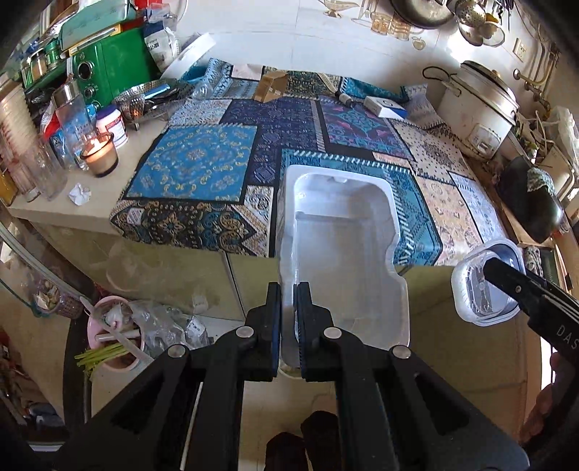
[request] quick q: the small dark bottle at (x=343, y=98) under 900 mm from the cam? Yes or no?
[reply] yes
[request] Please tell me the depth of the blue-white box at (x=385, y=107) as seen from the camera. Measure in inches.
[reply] 18.7 in
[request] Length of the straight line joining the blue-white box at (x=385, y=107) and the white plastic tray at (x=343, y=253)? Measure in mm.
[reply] 532 mm
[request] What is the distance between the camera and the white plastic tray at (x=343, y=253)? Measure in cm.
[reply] 13.4 cm
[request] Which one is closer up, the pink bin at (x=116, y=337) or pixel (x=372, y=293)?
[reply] pixel (x=372, y=293)
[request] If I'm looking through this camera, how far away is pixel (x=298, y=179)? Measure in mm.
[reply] 117 mm
